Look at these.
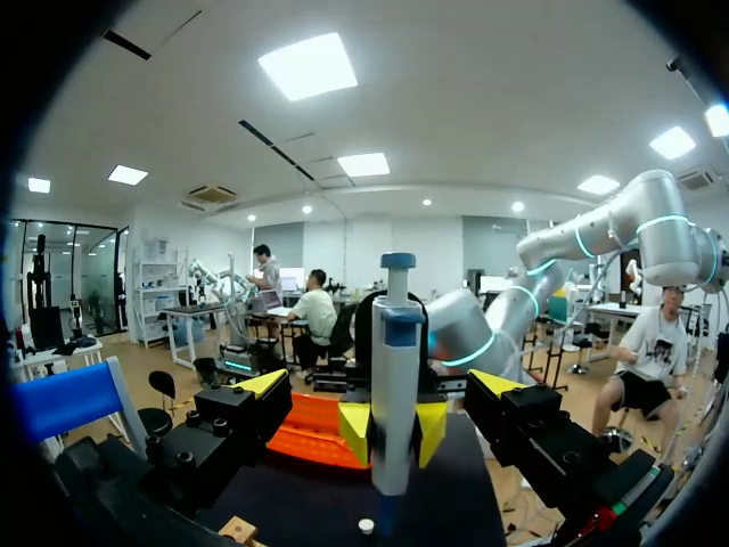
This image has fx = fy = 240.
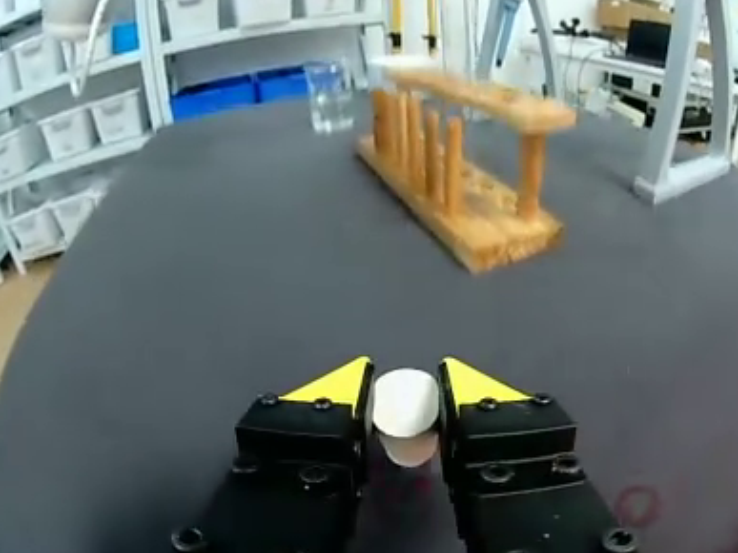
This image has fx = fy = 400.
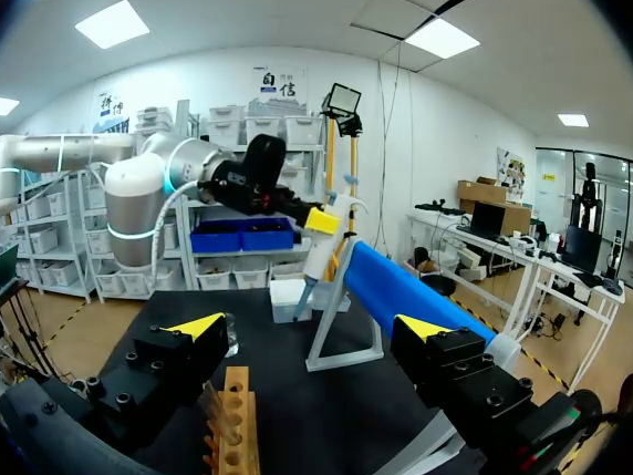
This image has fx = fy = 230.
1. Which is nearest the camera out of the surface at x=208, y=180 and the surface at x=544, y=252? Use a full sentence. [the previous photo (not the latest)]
Between the surface at x=208, y=180 and the surface at x=544, y=252, the one closer to the camera is the surface at x=544, y=252.
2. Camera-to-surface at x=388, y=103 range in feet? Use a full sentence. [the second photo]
The image puts the surface at x=388, y=103 at a depth of 1.0 feet.
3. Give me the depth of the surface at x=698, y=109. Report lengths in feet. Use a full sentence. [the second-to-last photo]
The surface at x=698, y=109 appears at a camera distance of 7.8 feet.
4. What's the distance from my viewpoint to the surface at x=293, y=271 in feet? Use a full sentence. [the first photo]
The surface at x=293, y=271 has a depth from the camera of 18.6 feet.
